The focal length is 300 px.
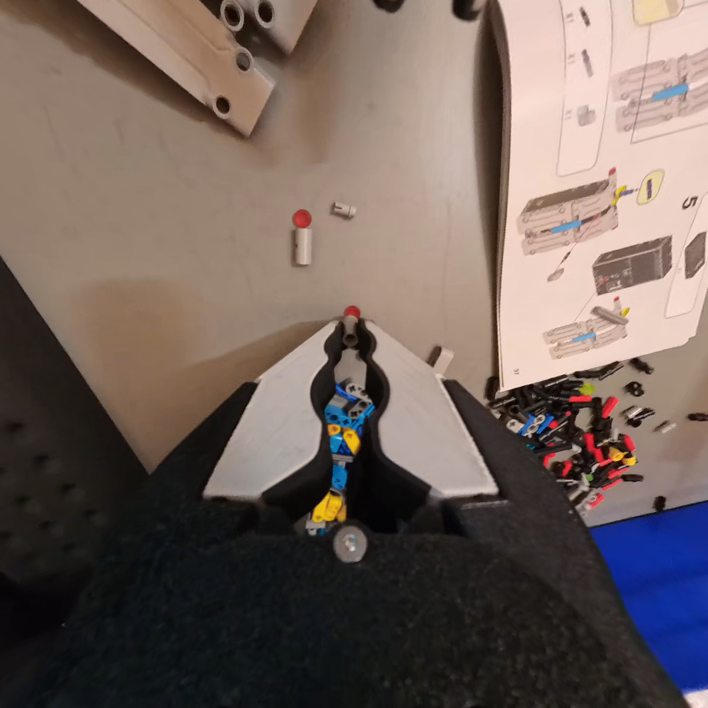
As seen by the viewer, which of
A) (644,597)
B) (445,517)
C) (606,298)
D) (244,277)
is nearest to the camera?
(445,517)

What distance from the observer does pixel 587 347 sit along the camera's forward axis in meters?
0.18

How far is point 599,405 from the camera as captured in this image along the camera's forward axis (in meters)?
0.20

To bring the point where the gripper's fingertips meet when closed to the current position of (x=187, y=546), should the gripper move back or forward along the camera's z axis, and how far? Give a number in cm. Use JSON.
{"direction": "back", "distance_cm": 9.8}

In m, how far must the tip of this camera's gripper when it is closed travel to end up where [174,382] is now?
0.11

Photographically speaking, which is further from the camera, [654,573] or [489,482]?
[654,573]

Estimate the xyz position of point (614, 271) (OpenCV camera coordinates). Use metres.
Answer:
(0.145, -0.046, 0.165)

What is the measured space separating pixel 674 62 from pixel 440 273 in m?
0.12

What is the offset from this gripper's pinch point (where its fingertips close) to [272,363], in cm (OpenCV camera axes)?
(-4.6, 2.1, 1.9)

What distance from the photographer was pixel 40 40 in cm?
10.9

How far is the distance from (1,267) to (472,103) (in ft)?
0.73

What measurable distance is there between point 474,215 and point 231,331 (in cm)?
14.0

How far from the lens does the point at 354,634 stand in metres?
0.04

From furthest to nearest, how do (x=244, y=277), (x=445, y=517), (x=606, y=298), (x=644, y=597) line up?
(x=644, y=597)
(x=606, y=298)
(x=244, y=277)
(x=445, y=517)

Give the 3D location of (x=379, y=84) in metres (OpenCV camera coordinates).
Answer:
(0.011, -0.113, 0.125)

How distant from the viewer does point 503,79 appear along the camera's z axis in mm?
121

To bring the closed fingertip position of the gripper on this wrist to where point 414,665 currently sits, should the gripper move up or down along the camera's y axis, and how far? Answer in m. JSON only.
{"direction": "down", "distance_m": 0.056}

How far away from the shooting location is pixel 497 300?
0.548 feet

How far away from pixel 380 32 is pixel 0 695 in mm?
390

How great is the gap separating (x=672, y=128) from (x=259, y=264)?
0.20m

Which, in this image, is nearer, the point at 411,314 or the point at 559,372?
the point at 411,314

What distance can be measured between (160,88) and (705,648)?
0.41m

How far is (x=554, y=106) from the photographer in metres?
0.12

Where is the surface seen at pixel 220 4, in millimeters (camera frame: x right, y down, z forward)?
(-49, -128, 109)

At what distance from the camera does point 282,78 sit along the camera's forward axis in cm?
12.1

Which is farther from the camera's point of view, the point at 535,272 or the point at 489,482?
the point at 535,272

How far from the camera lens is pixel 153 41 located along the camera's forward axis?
99mm
